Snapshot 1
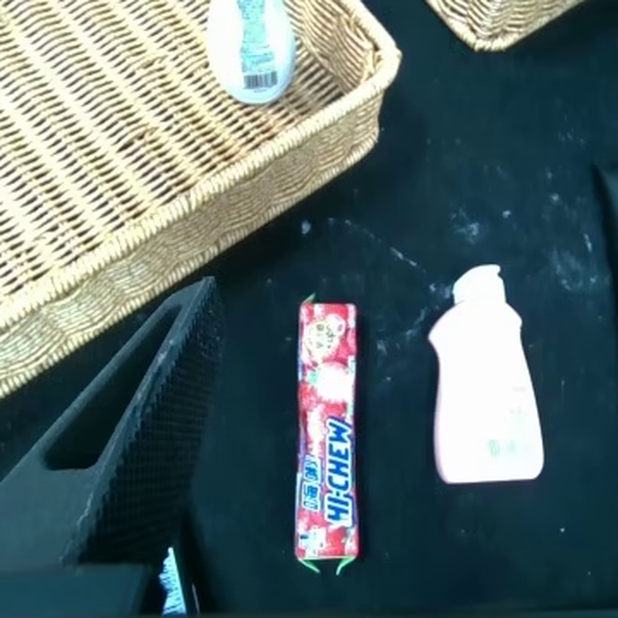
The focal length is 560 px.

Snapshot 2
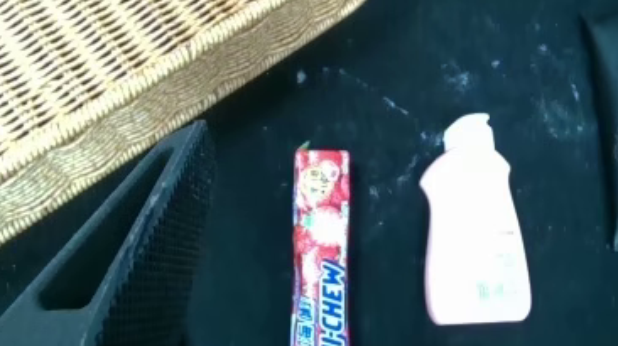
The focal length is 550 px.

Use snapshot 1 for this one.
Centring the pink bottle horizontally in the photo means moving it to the left.
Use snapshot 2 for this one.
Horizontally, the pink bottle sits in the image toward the right.
